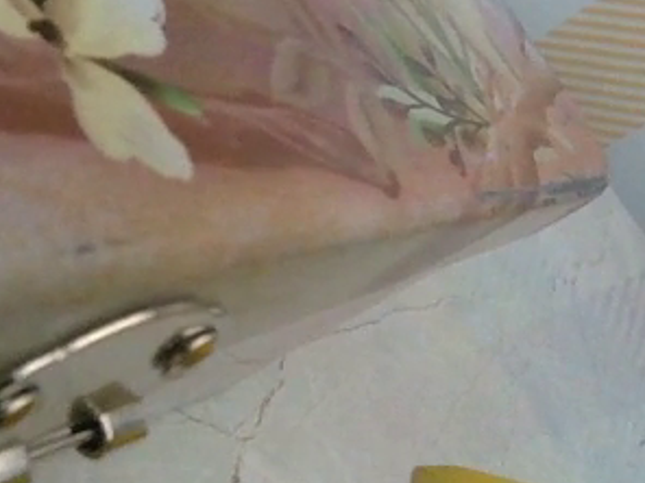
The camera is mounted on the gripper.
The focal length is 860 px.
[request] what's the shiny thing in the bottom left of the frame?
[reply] metal hardware with rivets
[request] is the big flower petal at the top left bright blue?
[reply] No, it's a pale cream colour.
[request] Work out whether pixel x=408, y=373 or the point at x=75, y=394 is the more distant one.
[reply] pixel x=408, y=373
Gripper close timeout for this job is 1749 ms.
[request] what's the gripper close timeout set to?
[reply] 1749 ms
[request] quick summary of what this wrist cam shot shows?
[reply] A close-up of a pinkish, flower-printed item with shiny metal hardware on its edge, over a pale surface with crack-like lines.
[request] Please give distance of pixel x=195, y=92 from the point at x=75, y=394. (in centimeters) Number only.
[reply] 3.0
